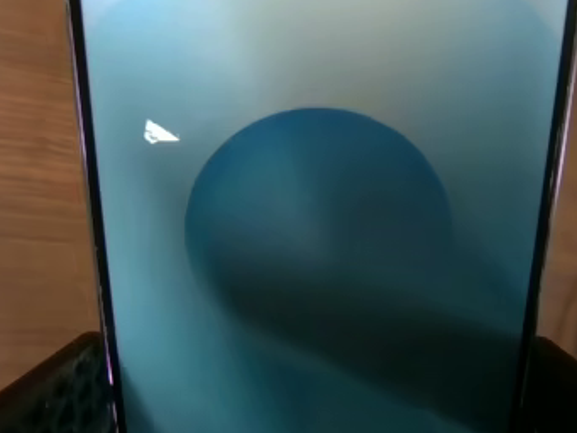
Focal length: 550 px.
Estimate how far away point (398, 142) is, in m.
0.08
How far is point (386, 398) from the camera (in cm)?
9.2
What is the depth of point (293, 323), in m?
0.09
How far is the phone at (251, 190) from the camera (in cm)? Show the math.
True span ≈ 7.0 cm
Endpoints: (88, 190), (554, 190)
Apparent span = 554 − 88 = 466 px
Depth = focal length × true span ÷ apparent span = 550 × 7.0 ÷ 466 = 8.3 cm
